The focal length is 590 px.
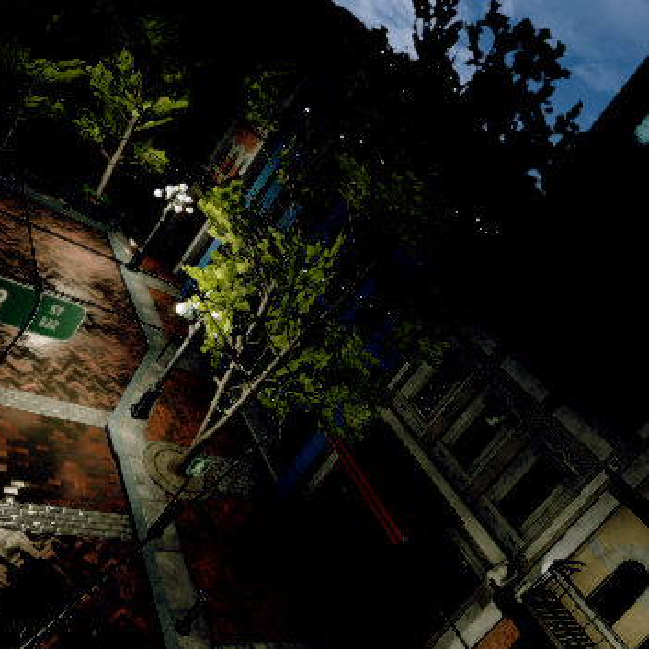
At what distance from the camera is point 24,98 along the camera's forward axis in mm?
19658

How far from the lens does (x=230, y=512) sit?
1336 centimetres

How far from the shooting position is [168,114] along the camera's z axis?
919 inches

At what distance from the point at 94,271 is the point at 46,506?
11.0m

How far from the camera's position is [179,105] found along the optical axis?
876 inches

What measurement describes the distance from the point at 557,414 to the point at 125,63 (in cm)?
1752

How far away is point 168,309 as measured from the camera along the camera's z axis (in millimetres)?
20690

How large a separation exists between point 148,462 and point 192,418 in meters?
2.78

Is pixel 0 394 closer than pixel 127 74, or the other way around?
pixel 0 394

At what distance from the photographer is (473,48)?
935cm

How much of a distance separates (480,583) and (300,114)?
9.29 meters

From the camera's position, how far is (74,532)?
1044 cm

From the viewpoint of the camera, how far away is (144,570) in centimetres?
1055

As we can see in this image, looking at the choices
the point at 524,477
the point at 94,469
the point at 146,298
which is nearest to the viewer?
the point at 524,477

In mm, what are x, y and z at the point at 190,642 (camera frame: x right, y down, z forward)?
(-2180, 5215, 9787)

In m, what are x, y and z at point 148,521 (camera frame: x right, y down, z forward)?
(-3.37, 3.78, 11.52)

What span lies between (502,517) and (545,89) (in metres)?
7.72

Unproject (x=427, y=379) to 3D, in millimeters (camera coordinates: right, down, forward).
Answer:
(2425, 1286, 13627)

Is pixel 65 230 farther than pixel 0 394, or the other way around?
pixel 65 230

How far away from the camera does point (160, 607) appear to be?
10.0 meters

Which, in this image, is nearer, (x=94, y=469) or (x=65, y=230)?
(x=94, y=469)

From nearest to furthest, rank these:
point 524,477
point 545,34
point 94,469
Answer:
1. point 545,34
2. point 524,477
3. point 94,469

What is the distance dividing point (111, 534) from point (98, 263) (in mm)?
12014
